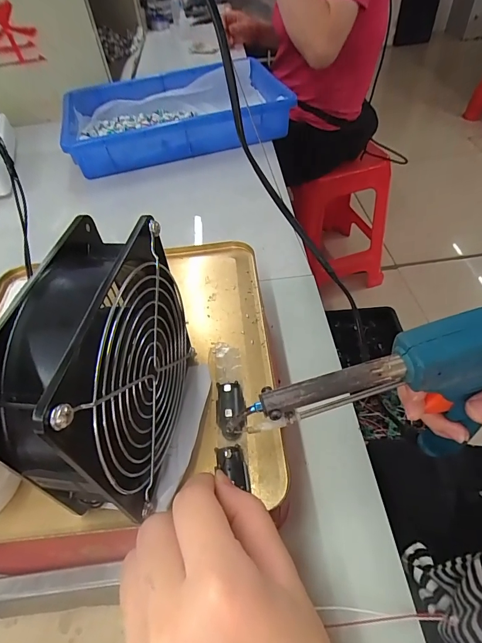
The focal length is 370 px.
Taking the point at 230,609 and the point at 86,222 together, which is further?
the point at 86,222

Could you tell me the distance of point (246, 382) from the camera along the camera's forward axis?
25.5 centimetres

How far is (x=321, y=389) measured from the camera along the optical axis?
196 millimetres

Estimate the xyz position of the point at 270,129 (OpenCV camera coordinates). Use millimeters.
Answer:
(48, -310, 600)

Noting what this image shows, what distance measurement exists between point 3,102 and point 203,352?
73.0 cm

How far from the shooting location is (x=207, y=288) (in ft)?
1.051

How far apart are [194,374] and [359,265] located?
1189mm

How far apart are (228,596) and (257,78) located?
0.762m

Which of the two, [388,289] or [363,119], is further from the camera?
[388,289]

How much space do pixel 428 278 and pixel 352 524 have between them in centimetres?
142.5

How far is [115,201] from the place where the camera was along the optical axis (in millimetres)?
540

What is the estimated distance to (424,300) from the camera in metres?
1.495

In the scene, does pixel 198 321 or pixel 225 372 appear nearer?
pixel 225 372

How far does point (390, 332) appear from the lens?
1.226m

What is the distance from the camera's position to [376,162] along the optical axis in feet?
3.664

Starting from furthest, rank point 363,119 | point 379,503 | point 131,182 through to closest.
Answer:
1. point 363,119
2. point 131,182
3. point 379,503

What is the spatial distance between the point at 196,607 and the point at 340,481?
6.89 inches

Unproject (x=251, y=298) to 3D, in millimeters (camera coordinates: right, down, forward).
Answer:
(9, -19, 308)

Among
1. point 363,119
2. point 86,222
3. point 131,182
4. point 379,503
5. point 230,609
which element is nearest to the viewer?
point 230,609

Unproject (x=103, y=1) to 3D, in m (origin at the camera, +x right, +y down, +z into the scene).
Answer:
(-0.363, -0.844, 0.977)

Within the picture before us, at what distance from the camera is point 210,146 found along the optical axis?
588 millimetres

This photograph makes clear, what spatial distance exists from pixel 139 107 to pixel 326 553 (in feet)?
2.437

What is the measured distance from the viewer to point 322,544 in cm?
24.7
